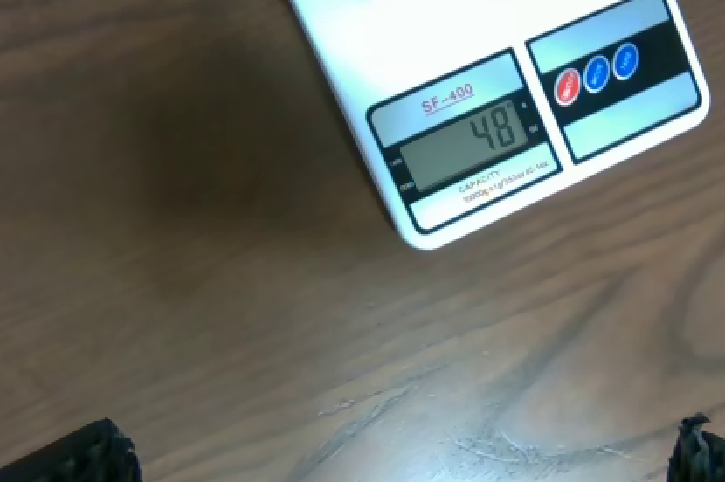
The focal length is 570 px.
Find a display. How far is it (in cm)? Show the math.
Position in the image: (484, 133)
Edges: (410, 170), (519, 119)
Size in pixels = sqrt((519 - 410)**2 + (170 - 119)**2) = 120 px
Real size ~ 5.0 cm
Distance = focal length * real size / size in pixels = 570 * 5.0 / 120 = 23.8 cm
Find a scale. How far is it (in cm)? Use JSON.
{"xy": [509, 56], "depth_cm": 23.2}
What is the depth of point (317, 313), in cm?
23.7
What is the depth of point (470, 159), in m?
0.231
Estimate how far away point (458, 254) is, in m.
0.246
